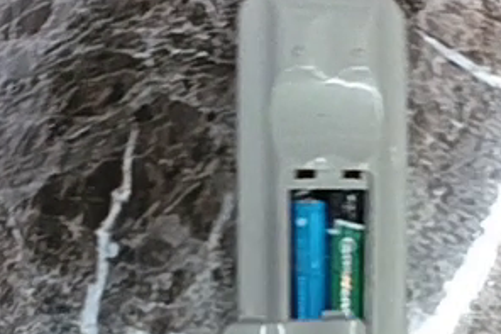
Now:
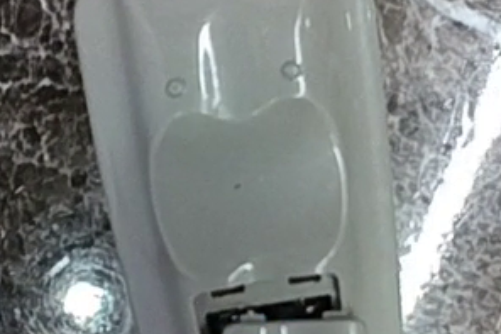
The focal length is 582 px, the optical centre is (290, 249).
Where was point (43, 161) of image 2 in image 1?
[189, 101]
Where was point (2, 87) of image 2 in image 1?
[172, 51]
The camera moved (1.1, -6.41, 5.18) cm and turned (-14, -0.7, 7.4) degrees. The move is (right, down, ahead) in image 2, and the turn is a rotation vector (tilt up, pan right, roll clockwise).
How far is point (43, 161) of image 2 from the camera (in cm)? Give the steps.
Same point in image 1: (189, 101)
Lens distortion: too large to triangulate
Depth by eye ≈ 10.5 cm
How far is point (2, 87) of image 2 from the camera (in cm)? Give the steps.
Same point in image 1: (172, 51)
Lens distortion: too large to triangulate
Depth by eye ≈ 10.0 cm
